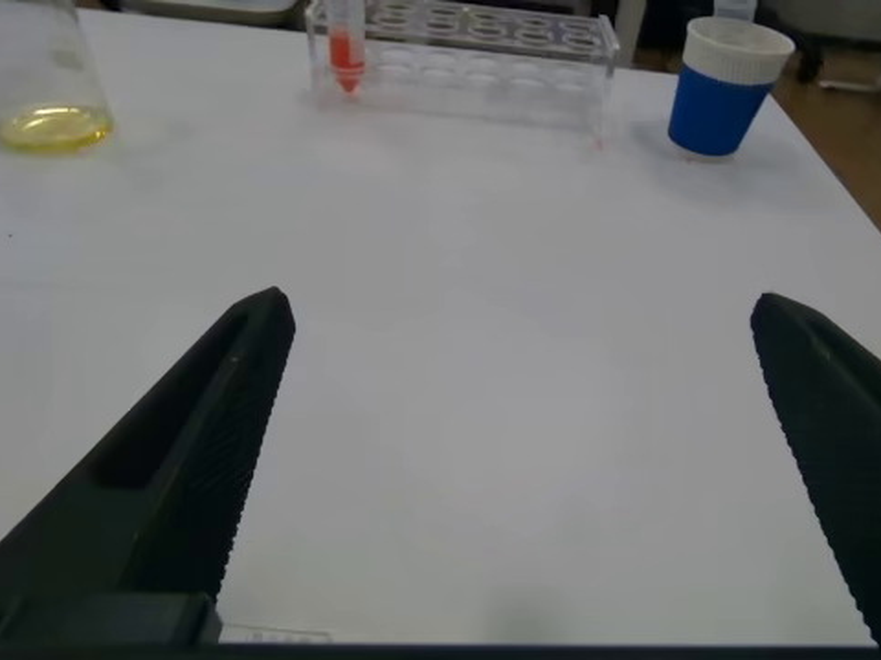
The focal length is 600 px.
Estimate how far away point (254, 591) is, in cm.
21.5
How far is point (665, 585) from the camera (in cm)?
23.1
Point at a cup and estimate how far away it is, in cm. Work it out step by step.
Pixel: (736, 52)
Endpoints: (679, 81), (764, 97)
Apparent span = √((764 − 679)² + (97 − 81)²) = 86 px
True span ≈ 6.4 cm
Depth = focal length × true span / apparent span = 600 × 6.4 / 86 = 44.7 cm
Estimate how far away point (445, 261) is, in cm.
36.4
